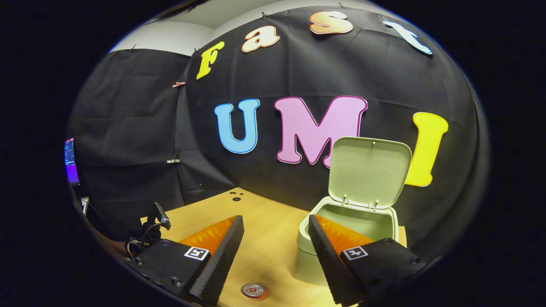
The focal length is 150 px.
Tell me which of the bin at (347, 223) and the spot at pixel (317, 97) is more distant from the lens. Reply in plain English.

Of the bin at (347, 223) and the spot at pixel (317, 97), the one farther from the camera is the spot at pixel (317, 97).

please estimate depth for the spot at pixel (351, 233)
Reply in plain English.

From the viewpoint of this photo, the spot at pixel (351, 233) is 9.0cm away.

From where this photo was taken, how far away is the spot at pixel (247, 90)? Reply in plain English.

The spot at pixel (247, 90) appears at a camera distance of 60.7cm.

Which of the spot at pixel (383, 229) or the spot at pixel (326, 83) is the shorter distance from the camera? Reply in plain English.

Of the spot at pixel (326, 83) and the spot at pixel (383, 229), the one nearer the lens is the spot at pixel (383, 229).

please estimate depth for the spot at pixel (203, 69)
Reply in plain English.

From where the picture was taken, the spot at pixel (203, 69) is about 66.0cm away.

How far is the spot at pixel (351, 233) from the bin at (347, 223)? Reply in plain English.

Measured in 3D, the distance from the spot at pixel (351, 233) to the bin at (347, 223) is 33.3cm.

Length of the straight line joining the spot at pixel (247, 90) and the spot at pixel (326, 83)? Reply in plain English.

The actual distance between the spot at pixel (247, 90) and the spot at pixel (326, 83) is close to 36.0cm.

